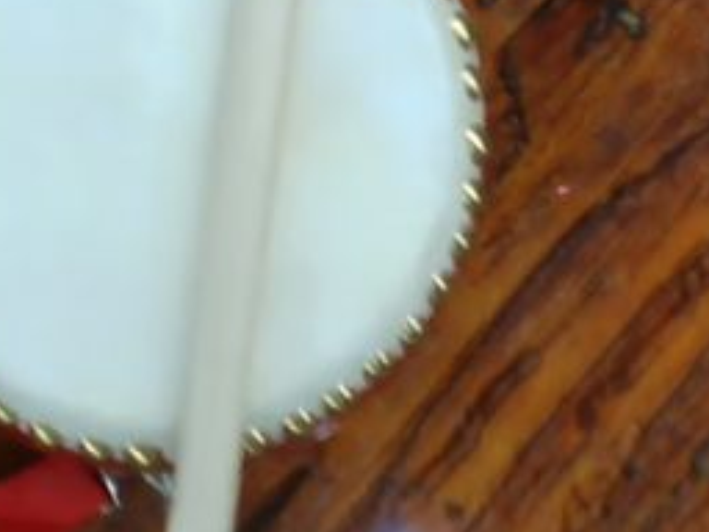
how far the spot at (x=222, y=486) from the spot at (x=253, y=472)
[A] 0.12 meters
[B] 0.02 meters
[C] 0.03 meters
[D] 0.06 meters
Answer:
[A] 0.12 meters
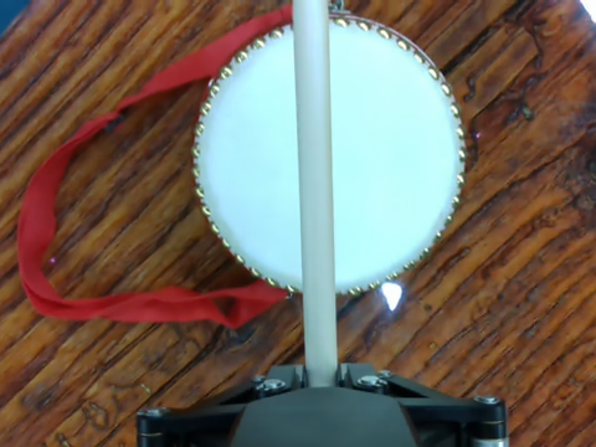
how far the spot at (x=200, y=381) from the spot at (x=438, y=58)
[A] 0.60 meters
[B] 0.10 meters
[C] 0.32 meters
[D] 0.18 meters
Answer:
[C] 0.32 meters
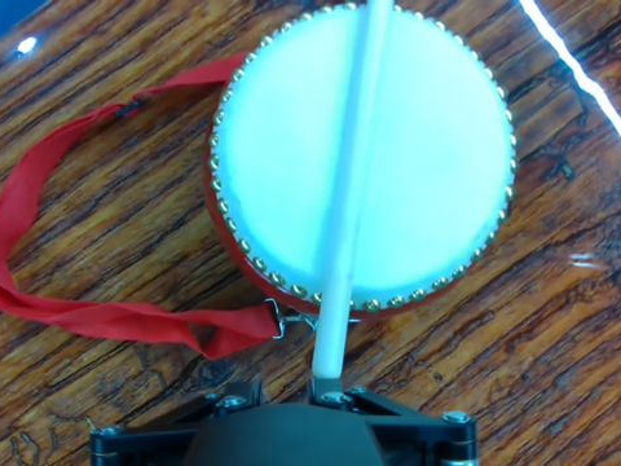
how far the spot at (x=492, y=312) from the spot at (x=525, y=65)
[A] 0.39 meters
[B] 0.18 meters
Answer:
[B] 0.18 meters
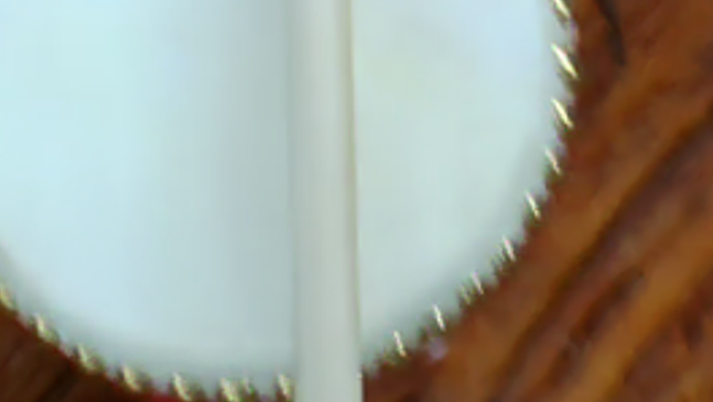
how far the spot at (x=63, y=319) from the spot at (x=465, y=101)
[A] 0.70 meters
[B] 0.20 meters
[C] 0.11 meters
[D] 0.38 meters
Answer:
[C] 0.11 meters
